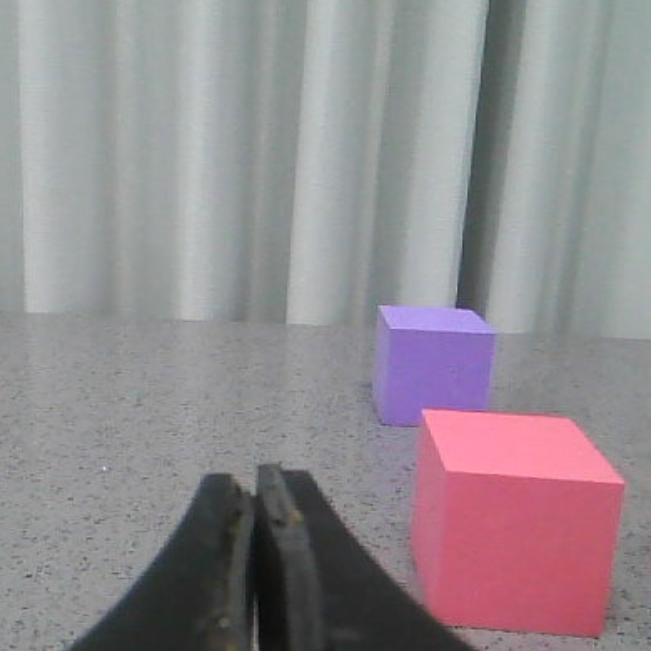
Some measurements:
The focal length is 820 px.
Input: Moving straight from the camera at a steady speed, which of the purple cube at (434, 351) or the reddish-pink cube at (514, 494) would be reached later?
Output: The purple cube.
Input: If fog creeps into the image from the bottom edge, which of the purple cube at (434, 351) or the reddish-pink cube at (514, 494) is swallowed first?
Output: The reddish-pink cube.
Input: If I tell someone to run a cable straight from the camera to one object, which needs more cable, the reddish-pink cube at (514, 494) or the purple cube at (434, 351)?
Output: The purple cube.
